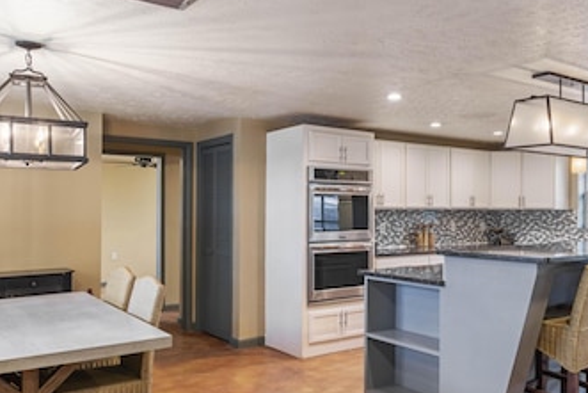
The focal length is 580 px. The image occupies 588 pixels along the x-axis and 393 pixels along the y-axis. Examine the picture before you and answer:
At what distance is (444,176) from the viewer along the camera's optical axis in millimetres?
6691

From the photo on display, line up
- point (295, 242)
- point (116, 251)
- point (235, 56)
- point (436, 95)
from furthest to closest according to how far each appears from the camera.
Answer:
point (116, 251)
point (295, 242)
point (436, 95)
point (235, 56)

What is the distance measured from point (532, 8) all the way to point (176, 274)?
19.2 feet

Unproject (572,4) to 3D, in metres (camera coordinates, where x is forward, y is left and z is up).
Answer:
(2.45, -1.23, 0.84)

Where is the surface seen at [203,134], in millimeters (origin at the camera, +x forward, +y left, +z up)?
(6460, 963, 673)

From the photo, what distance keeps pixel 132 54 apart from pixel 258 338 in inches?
132

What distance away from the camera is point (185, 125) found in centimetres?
633

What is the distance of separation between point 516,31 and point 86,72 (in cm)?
265

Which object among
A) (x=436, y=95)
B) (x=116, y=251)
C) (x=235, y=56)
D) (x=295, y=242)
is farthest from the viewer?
(x=116, y=251)

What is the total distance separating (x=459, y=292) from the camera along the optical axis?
332 cm

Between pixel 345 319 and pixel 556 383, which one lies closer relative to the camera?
pixel 556 383

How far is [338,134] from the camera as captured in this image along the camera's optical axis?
5553 millimetres

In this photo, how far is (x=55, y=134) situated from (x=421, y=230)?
472cm

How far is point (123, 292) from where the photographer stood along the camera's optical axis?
4108 mm

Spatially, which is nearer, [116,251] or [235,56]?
[235,56]

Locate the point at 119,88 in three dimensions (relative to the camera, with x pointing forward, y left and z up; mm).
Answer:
(4363, 1241, 781)

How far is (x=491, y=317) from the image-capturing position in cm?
312

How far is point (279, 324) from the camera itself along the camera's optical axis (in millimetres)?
5649

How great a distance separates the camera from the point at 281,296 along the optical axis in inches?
221

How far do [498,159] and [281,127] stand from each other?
2.91 meters

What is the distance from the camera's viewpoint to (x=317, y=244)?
5399 mm

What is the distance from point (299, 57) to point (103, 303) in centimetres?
204

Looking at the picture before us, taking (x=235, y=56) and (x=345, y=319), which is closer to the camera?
(x=235, y=56)
